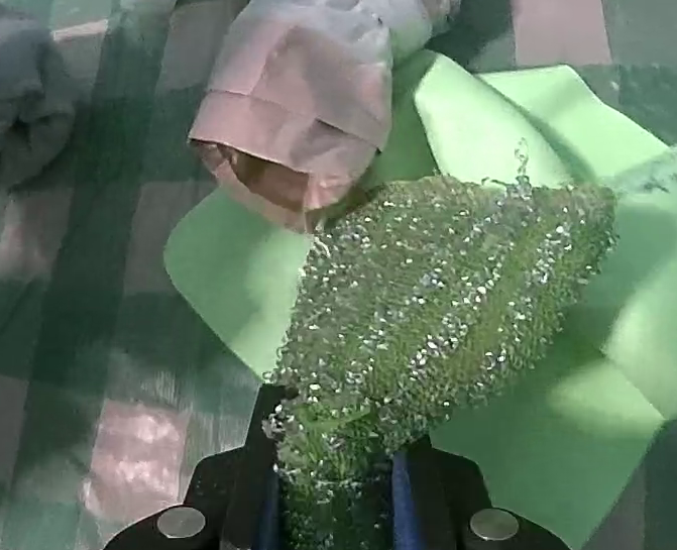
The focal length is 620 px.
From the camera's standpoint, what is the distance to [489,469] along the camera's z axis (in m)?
0.136

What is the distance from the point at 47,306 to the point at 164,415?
2.25 inches

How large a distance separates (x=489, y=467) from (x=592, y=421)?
0.087 feet

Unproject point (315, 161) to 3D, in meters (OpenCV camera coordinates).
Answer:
(-0.005, -0.025, 0.135)

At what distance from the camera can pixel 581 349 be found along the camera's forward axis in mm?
139

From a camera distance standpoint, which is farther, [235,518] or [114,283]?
[114,283]

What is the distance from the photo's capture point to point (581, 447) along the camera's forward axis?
0.134 meters

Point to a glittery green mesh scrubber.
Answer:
[434, 304]

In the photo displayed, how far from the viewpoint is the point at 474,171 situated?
143 millimetres

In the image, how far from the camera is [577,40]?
165 mm

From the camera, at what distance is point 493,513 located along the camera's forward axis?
81 millimetres

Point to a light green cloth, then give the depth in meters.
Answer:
(656, 304), 0.117 meters

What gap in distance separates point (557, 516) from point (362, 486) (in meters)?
0.064

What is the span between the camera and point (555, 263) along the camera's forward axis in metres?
0.093

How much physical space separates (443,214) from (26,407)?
14.4 cm

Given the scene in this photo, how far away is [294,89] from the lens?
0.134m

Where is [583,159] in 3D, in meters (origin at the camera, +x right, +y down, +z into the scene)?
(0.066, -0.030, 0.156)

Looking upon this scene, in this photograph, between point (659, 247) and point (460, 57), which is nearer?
point (659, 247)

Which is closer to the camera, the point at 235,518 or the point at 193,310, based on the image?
the point at 235,518
